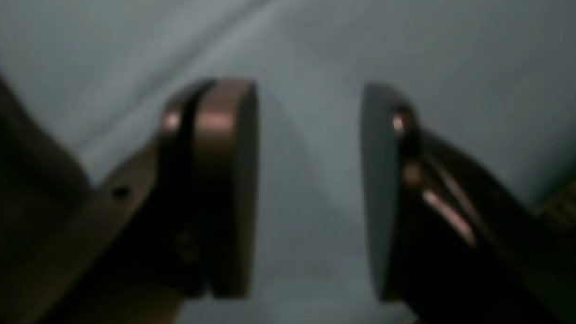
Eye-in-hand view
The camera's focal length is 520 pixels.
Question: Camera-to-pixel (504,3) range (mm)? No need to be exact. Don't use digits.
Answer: two hundred fifty-four millimetres

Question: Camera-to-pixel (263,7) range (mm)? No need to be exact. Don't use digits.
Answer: two hundred eighty-seven millimetres

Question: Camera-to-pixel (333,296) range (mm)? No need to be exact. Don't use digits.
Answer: two hundred thirty-four millimetres

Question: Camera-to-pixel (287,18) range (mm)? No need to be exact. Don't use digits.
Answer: two hundred eighty-one millimetres

